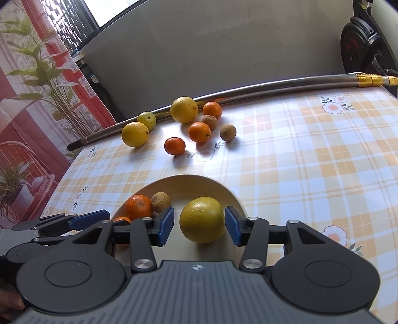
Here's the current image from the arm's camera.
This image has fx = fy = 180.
Between the yellow-green orange near <202, 220> and the point at <281, 191>, the one that comes first in depth is the yellow-green orange near <202, 220>.
Between the yellow-green orange near <202, 220> and the point at <154, 125>, the distance is 13.2in.
The 3D distance between the point at <204, 90> and the point at <93, 68> comes to 41.7in.
Measured from the camera, the point at <213, 104> is 13.2in away.
The distance from the camera to the point at <204, 90> is 55.2in.
